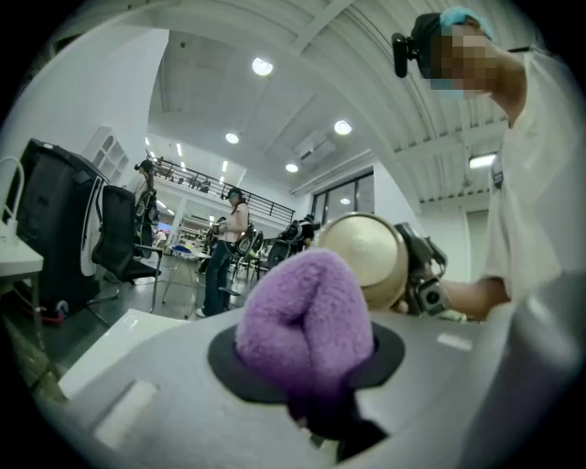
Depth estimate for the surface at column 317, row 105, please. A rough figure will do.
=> Seen from the camera, the surface at column 317, row 105 lies at a depth of 366 centimeters.
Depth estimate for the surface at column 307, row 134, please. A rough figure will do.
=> Seen from the camera, the surface at column 307, row 134 lies at a depth of 491 centimeters.
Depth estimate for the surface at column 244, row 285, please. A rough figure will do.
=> Seen from the camera, the surface at column 244, row 285 lies at a depth of 316 centimeters.
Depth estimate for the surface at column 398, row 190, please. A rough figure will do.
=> Seen from the camera, the surface at column 398, row 190 lies at a depth of 348 centimeters.
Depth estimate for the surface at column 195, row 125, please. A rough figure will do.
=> Seen from the camera, the surface at column 195, row 125 lies at a depth of 434 centimeters.
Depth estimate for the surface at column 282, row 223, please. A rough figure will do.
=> Seen from the camera, the surface at column 282, row 223 lies at a depth of 704 centimeters.
